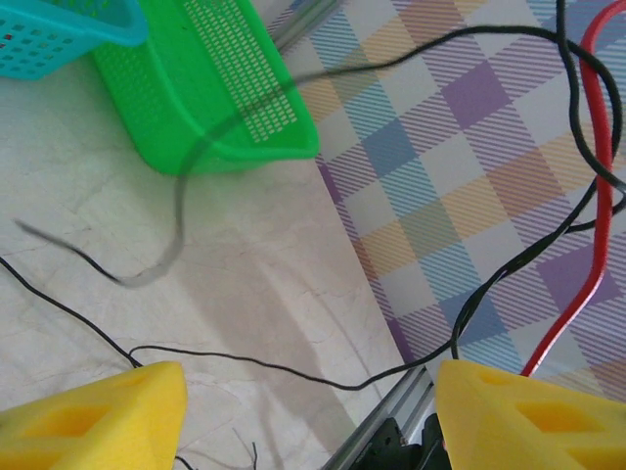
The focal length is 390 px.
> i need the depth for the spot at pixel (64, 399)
Looks like 7.2 centimetres.
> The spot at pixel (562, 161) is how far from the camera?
It's 61.0 centimetres away.
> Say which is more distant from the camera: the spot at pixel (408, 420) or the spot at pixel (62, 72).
The more distant is the spot at pixel (408, 420).
